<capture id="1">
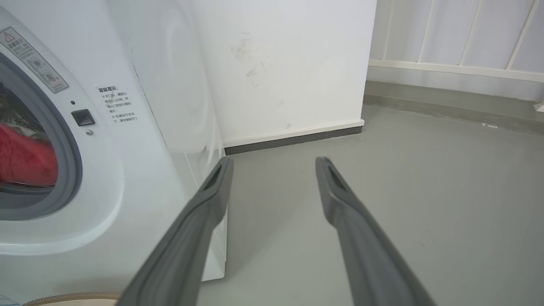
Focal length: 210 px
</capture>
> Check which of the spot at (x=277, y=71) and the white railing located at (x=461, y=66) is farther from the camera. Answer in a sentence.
Between the spot at (x=277, y=71) and the white railing located at (x=461, y=66), the greater distance from the camera belongs to the white railing located at (x=461, y=66).
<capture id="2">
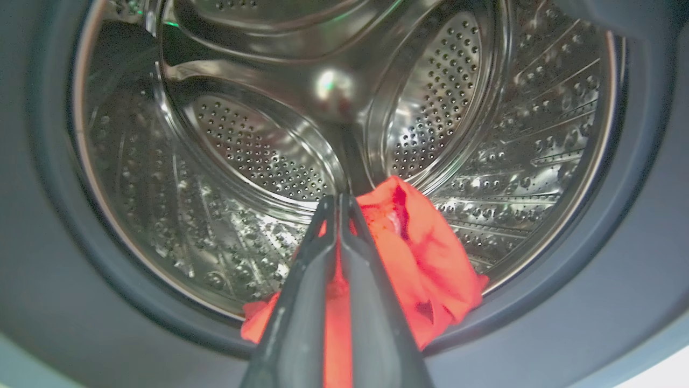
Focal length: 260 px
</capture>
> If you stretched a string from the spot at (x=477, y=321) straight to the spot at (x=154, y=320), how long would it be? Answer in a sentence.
The distance of the spot at (x=477, y=321) from the spot at (x=154, y=320) is about 24.7 centimeters.
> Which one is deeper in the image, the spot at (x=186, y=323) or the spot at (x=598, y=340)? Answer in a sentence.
Depth comparison of the spot at (x=598, y=340) and the spot at (x=186, y=323): the farther is the spot at (x=186, y=323).
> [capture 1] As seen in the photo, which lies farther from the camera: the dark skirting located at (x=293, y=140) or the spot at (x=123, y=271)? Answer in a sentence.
Between the dark skirting located at (x=293, y=140) and the spot at (x=123, y=271), the one lying at greater depth is the dark skirting located at (x=293, y=140).
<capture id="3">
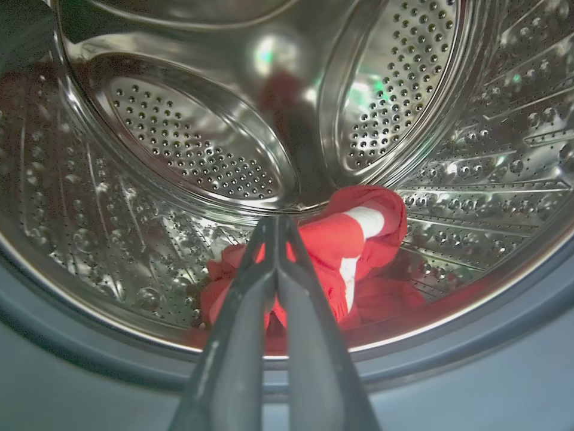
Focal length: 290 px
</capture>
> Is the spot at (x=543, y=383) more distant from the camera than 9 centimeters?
Yes.
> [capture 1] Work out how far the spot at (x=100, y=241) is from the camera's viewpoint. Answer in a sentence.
The spot at (x=100, y=241) has a depth from the camera of 39.4 centimeters.
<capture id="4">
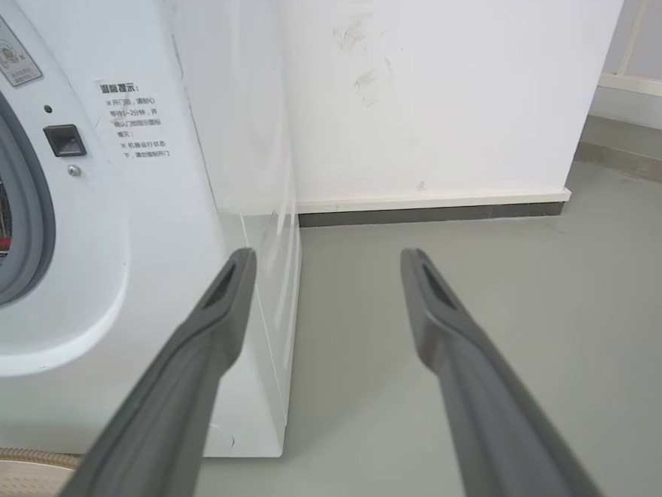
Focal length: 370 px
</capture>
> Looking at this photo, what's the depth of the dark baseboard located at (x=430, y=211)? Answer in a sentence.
Seen from the camera, the dark baseboard located at (x=430, y=211) lies at a depth of 97.6 centimeters.
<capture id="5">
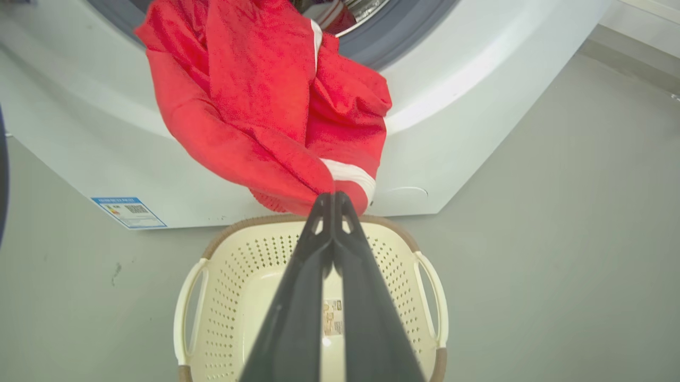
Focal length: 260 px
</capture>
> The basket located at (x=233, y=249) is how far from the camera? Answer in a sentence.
The camera is separated from the basket located at (x=233, y=249) by 39.4 centimeters.
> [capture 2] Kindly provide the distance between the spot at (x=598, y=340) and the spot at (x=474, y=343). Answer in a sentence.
The distance from the spot at (x=598, y=340) to the spot at (x=474, y=343) is 8.7 centimeters.
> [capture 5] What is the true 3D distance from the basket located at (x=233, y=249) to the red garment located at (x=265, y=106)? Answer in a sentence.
The real-world distance between the basket located at (x=233, y=249) and the red garment located at (x=265, y=106) is approximately 26.6 centimeters.
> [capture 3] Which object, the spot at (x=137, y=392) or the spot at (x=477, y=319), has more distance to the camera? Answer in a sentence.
As for the spot at (x=137, y=392) and the spot at (x=477, y=319), the farther away is the spot at (x=477, y=319).
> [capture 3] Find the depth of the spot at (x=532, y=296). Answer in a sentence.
The picture puts the spot at (x=532, y=296) at a depth of 19.1 centimeters.
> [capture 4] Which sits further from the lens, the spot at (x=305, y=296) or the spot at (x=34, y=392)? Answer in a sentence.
Of the spot at (x=34, y=392) and the spot at (x=305, y=296), the camera is farther from the spot at (x=305, y=296).
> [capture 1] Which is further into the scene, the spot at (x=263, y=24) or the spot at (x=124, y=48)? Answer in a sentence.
For the spot at (x=263, y=24) versus the spot at (x=124, y=48), the deeper object is the spot at (x=263, y=24).
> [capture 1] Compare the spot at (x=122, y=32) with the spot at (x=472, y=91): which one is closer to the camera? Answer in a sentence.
Comparing how far the spot at (x=122, y=32) and the spot at (x=472, y=91) are from the camera, the nearer is the spot at (x=122, y=32).
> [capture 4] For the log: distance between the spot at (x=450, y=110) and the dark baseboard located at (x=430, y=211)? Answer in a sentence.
The distance separating the spot at (x=450, y=110) and the dark baseboard located at (x=430, y=211) is roughly 26.4 centimeters.
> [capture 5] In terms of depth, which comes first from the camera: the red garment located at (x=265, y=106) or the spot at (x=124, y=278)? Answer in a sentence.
Of the red garment located at (x=265, y=106) and the spot at (x=124, y=278), the shallower in depth is the red garment located at (x=265, y=106).
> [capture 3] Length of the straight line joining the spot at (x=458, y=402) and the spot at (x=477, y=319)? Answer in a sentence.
The spot at (x=477, y=319) lies at a distance from the spot at (x=458, y=402) of about 5.7 centimeters.
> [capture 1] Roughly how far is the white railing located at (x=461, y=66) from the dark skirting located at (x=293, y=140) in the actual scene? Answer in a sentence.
The direct distance between the white railing located at (x=461, y=66) and the dark skirting located at (x=293, y=140) works out to 109.3 centimeters.
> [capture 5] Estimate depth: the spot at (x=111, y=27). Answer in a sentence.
The camera's distance to the spot at (x=111, y=27) comes out to 22.1 centimeters.
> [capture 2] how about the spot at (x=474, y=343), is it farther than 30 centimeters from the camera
No.
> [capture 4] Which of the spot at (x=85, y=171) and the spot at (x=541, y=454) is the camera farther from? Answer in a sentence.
Of the spot at (x=85, y=171) and the spot at (x=541, y=454), the one with the larger depth is the spot at (x=85, y=171).
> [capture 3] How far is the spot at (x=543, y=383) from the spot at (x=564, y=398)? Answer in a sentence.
Between the spot at (x=543, y=383) and the spot at (x=564, y=398), the distance is 1.2 centimeters.
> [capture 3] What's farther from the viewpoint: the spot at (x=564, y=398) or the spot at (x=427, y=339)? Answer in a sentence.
For the spot at (x=564, y=398) versus the spot at (x=427, y=339), the deeper object is the spot at (x=427, y=339).
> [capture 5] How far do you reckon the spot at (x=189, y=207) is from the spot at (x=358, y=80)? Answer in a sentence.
As the crow flies, the spot at (x=189, y=207) to the spot at (x=358, y=80) is 36.1 centimeters.
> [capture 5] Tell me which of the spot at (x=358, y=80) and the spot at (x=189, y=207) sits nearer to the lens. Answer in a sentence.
Measured from the camera, the closer of the spot at (x=358, y=80) and the spot at (x=189, y=207) is the spot at (x=358, y=80).
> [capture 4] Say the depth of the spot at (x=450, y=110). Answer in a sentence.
The picture puts the spot at (x=450, y=110) at a depth of 81.2 centimeters.
